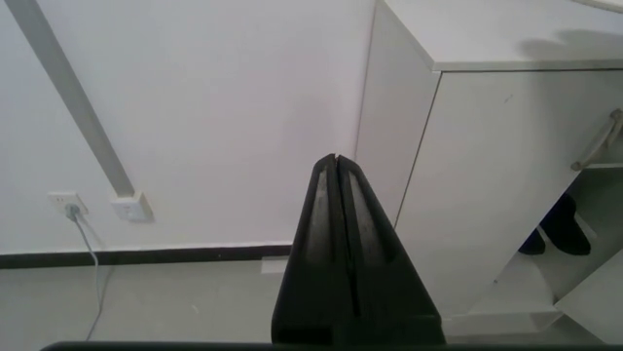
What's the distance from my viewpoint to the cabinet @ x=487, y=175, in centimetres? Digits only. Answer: 47.7
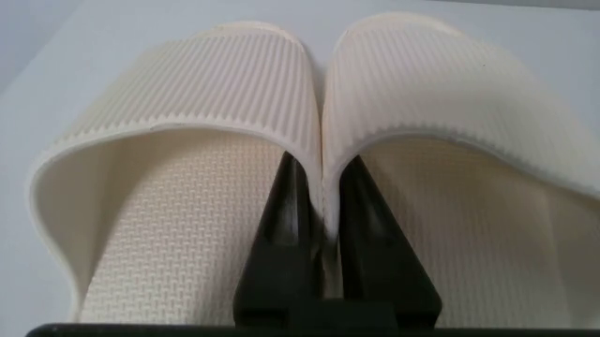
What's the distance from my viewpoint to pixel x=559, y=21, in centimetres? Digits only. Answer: 21.9
